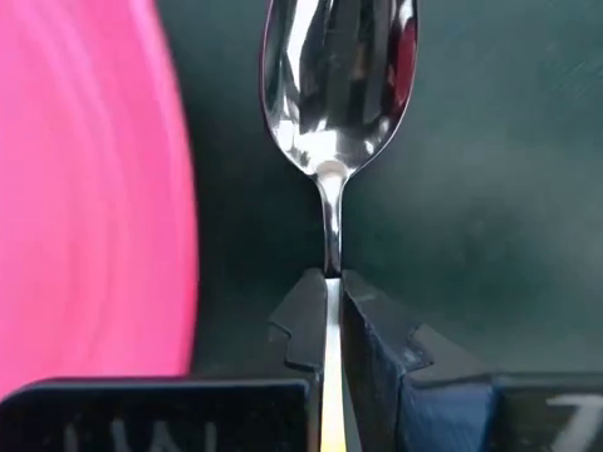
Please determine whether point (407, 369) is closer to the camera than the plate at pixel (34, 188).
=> Yes.
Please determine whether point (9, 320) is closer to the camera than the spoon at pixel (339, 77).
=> No.
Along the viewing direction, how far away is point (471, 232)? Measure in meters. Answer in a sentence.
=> The depth of point (471, 232) is 0.115 meters.
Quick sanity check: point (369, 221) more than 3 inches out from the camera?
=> Yes.
